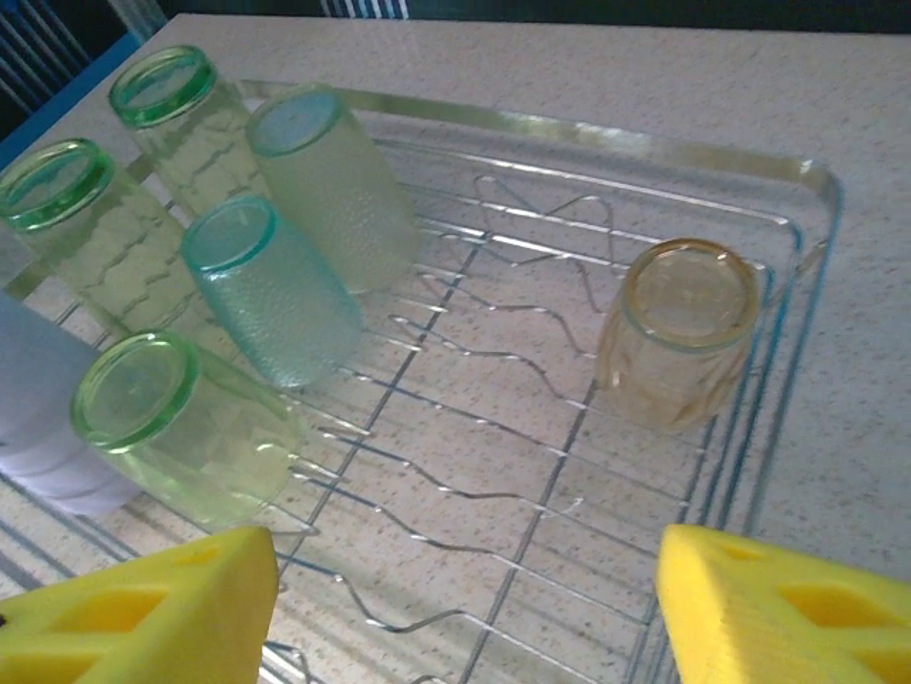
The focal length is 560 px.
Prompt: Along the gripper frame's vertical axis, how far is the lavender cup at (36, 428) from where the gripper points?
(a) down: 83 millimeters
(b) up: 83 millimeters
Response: a

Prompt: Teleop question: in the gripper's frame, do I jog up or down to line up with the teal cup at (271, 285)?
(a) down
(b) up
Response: a

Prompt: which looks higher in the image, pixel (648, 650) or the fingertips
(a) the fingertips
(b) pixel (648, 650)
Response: a

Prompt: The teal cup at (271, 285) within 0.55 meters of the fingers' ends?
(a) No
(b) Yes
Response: b

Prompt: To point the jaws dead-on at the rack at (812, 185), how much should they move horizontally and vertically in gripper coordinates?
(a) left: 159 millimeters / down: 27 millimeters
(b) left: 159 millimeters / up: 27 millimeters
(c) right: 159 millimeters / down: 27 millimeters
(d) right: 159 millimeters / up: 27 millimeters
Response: d

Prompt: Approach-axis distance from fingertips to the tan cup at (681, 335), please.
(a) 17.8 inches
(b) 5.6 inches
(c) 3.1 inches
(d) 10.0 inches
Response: b

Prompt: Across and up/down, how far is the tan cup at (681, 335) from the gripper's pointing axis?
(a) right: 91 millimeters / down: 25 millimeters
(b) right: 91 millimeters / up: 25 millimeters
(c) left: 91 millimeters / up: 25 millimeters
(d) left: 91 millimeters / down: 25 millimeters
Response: a

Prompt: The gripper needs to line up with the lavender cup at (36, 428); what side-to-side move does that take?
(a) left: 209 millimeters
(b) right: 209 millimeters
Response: a

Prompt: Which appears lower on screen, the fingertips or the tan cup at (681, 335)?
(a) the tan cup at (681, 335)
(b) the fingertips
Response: b

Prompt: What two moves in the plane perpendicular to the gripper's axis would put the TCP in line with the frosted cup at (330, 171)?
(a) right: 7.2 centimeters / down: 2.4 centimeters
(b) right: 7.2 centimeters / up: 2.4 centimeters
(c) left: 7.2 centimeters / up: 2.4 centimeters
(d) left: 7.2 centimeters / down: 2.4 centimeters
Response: c

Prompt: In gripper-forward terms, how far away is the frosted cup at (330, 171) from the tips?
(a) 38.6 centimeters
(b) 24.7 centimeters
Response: b

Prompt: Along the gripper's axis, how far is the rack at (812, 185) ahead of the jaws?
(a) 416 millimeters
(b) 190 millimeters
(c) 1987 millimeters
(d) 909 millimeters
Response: b

